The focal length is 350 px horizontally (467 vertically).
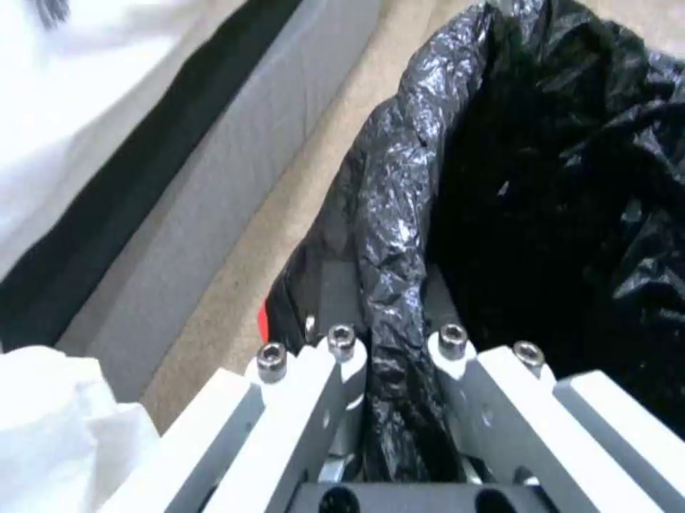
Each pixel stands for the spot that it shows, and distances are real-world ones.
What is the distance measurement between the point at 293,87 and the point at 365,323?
54.6 cm

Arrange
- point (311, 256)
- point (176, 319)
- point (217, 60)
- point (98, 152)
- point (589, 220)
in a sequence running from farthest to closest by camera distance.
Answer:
point (176, 319) > point (217, 60) > point (98, 152) > point (589, 220) > point (311, 256)

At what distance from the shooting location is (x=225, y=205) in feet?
1.679

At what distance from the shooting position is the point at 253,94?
49.8 cm

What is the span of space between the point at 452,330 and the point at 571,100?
0.121 m

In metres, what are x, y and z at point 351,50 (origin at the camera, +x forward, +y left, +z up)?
(0.769, -0.022, 0.342)

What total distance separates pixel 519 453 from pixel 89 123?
28.8cm

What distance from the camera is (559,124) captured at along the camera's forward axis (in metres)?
0.163

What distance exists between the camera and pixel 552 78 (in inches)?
6.02

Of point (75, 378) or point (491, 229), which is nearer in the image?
point (75, 378)

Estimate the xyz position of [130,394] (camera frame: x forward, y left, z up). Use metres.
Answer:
(0.446, 0.272, -0.134)

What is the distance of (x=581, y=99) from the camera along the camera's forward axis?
15.8cm

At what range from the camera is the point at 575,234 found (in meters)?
0.186

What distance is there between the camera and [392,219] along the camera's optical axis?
102 millimetres

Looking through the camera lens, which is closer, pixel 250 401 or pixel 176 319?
pixel 250 401

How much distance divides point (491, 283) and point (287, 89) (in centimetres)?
45.7

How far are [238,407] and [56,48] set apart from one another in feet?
0.760

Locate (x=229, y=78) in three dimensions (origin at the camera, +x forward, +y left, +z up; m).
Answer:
(0.444, 0.144, 0.171)

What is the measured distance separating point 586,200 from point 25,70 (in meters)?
0.311

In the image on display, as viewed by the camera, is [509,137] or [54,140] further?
[54,140]

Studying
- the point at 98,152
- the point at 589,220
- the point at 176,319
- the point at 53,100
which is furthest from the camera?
the point at 176,319

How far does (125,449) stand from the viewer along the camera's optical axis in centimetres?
18.5

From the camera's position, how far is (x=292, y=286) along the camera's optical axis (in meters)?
0.160
